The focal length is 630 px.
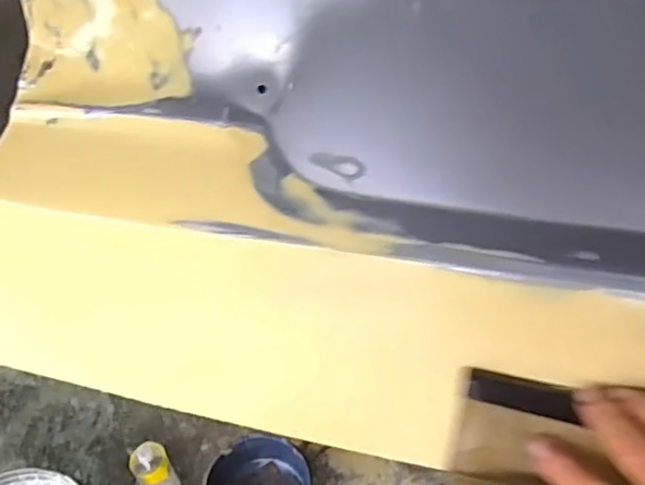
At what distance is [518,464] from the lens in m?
0.386

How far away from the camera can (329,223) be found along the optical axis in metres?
0.408

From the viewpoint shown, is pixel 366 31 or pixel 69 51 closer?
pixel 366 31

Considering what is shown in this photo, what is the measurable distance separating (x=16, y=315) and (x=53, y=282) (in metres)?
0.038

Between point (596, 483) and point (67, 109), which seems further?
point (67, 109)

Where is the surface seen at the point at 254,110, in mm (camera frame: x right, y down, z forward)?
(-48, -94, 451)

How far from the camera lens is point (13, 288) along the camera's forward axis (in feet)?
1.704

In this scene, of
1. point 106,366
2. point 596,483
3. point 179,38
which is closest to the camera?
point 596,483

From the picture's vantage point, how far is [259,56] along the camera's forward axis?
450 millimetres

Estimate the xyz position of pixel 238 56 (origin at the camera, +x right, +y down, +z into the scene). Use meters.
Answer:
(-0.060, -0.134, 0.455)

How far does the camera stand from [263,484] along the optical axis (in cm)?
142.6

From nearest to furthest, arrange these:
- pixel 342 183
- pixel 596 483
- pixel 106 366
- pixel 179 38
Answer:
pixel 596 483
pixel 342 183
pixel 179 38
pixel 106 366

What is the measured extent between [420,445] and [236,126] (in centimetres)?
26.0

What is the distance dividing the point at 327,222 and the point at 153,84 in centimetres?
18.0

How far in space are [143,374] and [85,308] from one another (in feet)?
0.245

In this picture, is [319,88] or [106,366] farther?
[106,366]

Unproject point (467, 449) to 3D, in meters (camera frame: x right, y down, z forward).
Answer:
(0.094, 0.133, 0.401)

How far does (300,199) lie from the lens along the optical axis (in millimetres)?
423

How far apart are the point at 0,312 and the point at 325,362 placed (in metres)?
0.266

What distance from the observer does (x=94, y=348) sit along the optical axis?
532 mm

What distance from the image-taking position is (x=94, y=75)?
1.634 feet

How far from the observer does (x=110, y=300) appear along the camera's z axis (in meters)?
0.541

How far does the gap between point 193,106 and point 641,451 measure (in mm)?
365
